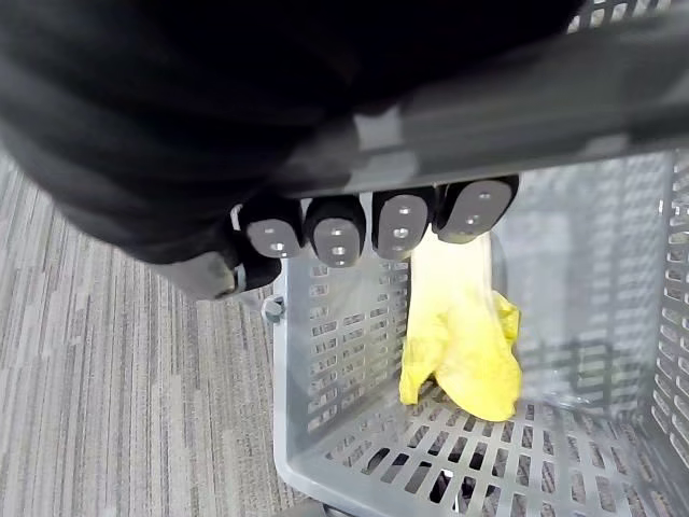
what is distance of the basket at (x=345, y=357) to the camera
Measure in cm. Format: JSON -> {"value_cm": 27.5}
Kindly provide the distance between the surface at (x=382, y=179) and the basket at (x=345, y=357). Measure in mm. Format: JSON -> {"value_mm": 223}
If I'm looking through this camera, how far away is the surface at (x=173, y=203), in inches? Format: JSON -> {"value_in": 2.5}
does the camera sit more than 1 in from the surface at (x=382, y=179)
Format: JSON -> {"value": true}
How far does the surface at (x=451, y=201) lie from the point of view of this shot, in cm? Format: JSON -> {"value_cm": 8.7}
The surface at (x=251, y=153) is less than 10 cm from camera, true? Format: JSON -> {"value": true}
